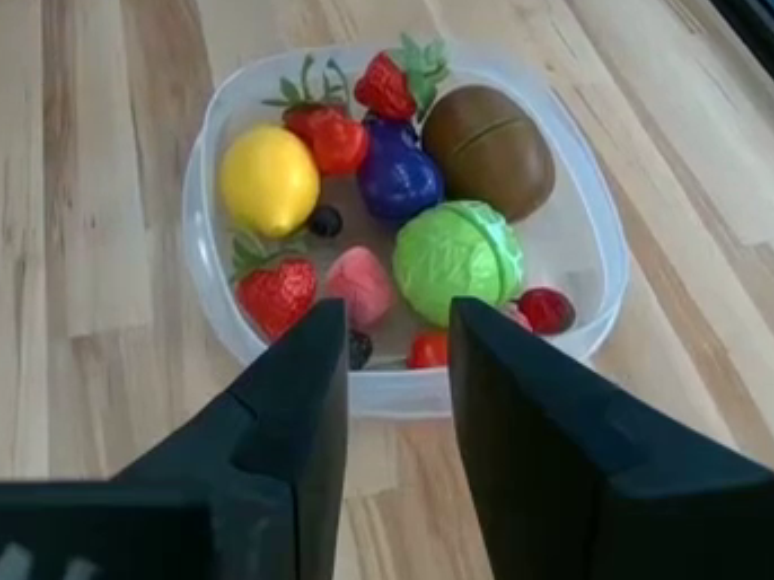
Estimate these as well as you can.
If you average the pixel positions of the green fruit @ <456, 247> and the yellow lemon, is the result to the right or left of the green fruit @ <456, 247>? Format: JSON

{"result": "left"}

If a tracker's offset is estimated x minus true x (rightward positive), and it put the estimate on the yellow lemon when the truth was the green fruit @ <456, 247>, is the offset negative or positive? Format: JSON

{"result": "negative"}

